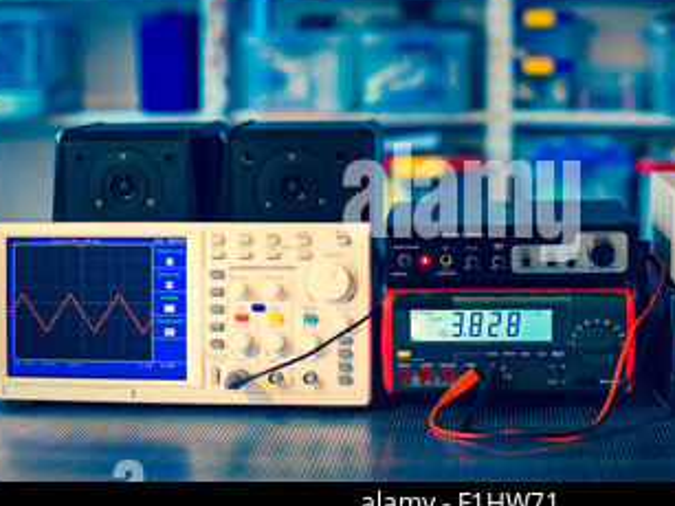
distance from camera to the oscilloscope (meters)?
1.49 meters
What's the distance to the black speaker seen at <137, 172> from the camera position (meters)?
1.54 meters
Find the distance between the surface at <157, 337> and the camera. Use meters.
1.49 meters
